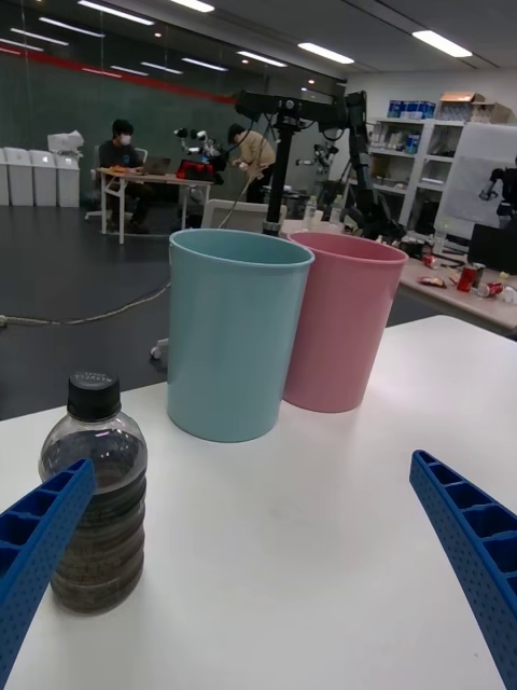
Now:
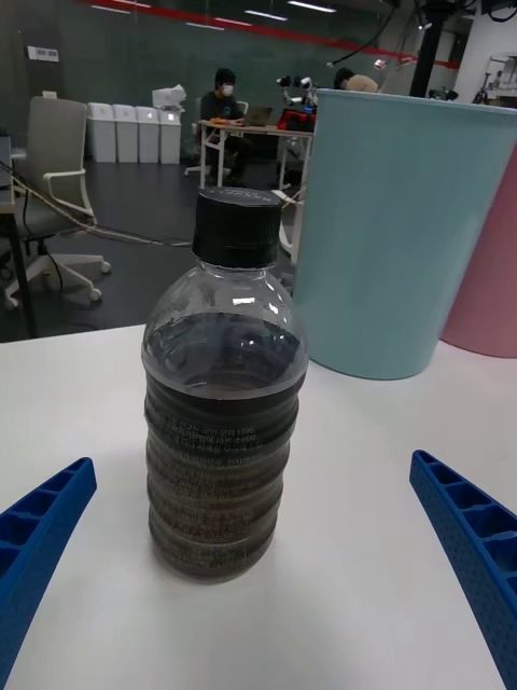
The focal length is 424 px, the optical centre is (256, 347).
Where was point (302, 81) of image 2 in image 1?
[198, 134]
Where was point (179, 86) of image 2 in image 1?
[76, 132]
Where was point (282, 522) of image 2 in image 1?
[150, 563]
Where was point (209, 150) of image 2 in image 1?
[109, 196]
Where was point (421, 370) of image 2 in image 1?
[268, 430]
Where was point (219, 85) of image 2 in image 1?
[117, 135]
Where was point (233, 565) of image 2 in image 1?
[111, 598]
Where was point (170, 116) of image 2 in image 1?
[68, 161]
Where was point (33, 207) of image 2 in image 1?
out of view
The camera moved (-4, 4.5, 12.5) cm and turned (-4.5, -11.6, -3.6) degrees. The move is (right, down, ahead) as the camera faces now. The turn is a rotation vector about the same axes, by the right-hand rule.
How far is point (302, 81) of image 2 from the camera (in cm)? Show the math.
Same point in image 1: (198, 134)
Lens distortion: small
With the camera's turn undone = (198, 134) rotated by (4.5, 11.6, 3.6) degrees = (299, 91)
Parallax in y = 91 - 81 = 10 px
Pixels from centre = 91 - 347 = -256 px
Depth = (focal length * move down - pixels from centre * move ahead) / parallax = (424 * 4.5 - (-256) * 12.5) / 10 = (1908 - (-3200)) / 10 = 5108 / 10 = 510.8 cm
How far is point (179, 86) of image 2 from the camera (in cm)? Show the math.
Same point in image 1: (76, 132)
Lens distortion: small
With the camera's turn undone = (76, 132) rotated by (4.5, 11.6, 3.6) degrees = (179, 95)
Parallax in y = 95 - 86 = 9 px, too small to triangulate
Depth by eye ≈ 585.4 cm
